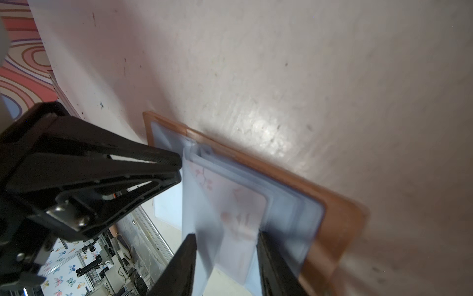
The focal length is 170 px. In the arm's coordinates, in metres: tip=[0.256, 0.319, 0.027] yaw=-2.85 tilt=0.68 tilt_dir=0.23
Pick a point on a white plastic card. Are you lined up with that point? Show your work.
White plastic card: pixel (238, 205)
Where the gripper would land, going straight down: (243, 226)
Gap right in the image: about -0.004 m
Gap up in the image: about 0.014 m
Image right, in the arm's axes = (cos(yaw), sin(yaw)) = (cos(-2.85), sin(-2.85)) = (-0.958, -0.287)
Image up, in the arm's axes = (-sin(yaw), cos(yaw)) = (0.287, -0.958)
Move = gap right * image right + gap up * image up = -0.004 * (-0.958, -0.287) + 0.014 * (0.287, -0.958) = (0.008, -0.012) m
Target = tip + move = (0.256, 0.319) + (0.008, -0.012) = (0.264, 0.307) m
Distance to move = sqrt(0.008^2 + (-0.012)^2) = 0.014 m
Lined up (within 0.02 m)? 0.014 < 0.02, so yes
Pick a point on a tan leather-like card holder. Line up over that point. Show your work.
Tan leather-like card holder: pixel (340, 231)
Where the gripper would land, going straight down: (243, 226)
Gap right in the image: about 0.046 m
Gap up in the image: about 0.026 m (measured in the arm's xy plane; from this camera angle, the point appears below the landing spot)
Image right, in the arm's axes = (cos(yaw), sin(yaw)) = (cos(-2.85), sin(-2.85)) = (-0.958, -0.287)
Image up, in the arm's axes = (-sin(yaw), cos(yaw)) = (0.287, -0.958)
Move = gap right * image right + gap up * image up = 0.046 * (-0.958, -0.287) + 0.026 * (0.287, -0.958) = (-0.037, -0.038) m
Target = tip + move = (0.256, 0.319) + (-0.037, -0.038) = (0.219, 0.281) m
Distance to move = sqrt((-0.037)^2 + (-0.038)^2) = 0.053 m
Already lined up (within 0.02 m)? 0.053 >= 0.02, so no
